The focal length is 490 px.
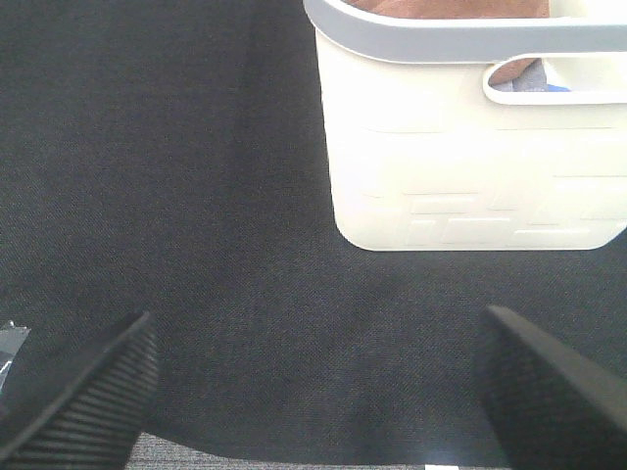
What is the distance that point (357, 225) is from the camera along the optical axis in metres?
0.351

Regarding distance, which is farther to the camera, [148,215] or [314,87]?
[314,87]

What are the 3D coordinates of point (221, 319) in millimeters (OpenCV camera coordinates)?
(-66, 73, 351)

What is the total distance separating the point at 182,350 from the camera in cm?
33.9

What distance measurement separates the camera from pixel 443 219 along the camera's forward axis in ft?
1.096

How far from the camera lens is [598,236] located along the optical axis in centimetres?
35.4

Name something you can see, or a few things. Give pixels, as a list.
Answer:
- folded towel (446, 9)

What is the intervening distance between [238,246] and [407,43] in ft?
0.757

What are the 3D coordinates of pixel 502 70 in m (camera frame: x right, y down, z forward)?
(0.156, -0.122, 0.409)

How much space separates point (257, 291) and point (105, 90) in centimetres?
27.9

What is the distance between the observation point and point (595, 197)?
30.6cm

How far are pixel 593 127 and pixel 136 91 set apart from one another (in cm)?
40.8

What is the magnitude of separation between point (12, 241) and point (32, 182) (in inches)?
2.36

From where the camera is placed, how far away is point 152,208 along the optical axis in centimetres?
41.0

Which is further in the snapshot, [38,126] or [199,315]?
[38,126]

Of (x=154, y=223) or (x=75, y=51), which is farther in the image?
(x=75, y=51)

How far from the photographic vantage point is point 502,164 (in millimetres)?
276

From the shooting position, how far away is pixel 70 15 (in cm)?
56.9
